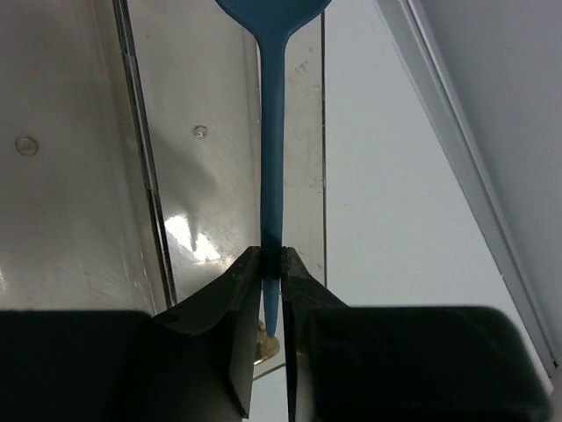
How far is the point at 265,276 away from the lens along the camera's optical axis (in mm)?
144

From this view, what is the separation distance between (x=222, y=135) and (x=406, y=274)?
0.698ft

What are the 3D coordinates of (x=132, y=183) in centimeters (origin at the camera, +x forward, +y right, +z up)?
(17.3, -7.7, 1.6)

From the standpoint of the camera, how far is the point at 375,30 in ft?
0.746

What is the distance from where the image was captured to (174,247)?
19.3 cm

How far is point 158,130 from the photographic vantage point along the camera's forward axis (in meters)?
0.173

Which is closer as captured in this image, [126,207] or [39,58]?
[39,58]

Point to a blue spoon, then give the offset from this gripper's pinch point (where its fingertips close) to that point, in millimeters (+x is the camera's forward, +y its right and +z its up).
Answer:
[271,132], offset (-29, 2, 45)

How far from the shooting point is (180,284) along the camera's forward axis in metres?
0.201

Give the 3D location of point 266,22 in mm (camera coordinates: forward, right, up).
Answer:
(108, -5, 61)

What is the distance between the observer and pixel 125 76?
0.160 meters

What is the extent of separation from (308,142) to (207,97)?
0.061 metres

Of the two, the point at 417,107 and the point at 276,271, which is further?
the point at 417,107

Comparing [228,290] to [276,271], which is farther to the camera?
[276,271]

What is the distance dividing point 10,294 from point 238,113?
5.64 inches

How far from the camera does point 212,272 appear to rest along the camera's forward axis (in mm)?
210

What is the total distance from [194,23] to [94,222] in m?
0.111

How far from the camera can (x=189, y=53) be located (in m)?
0.172
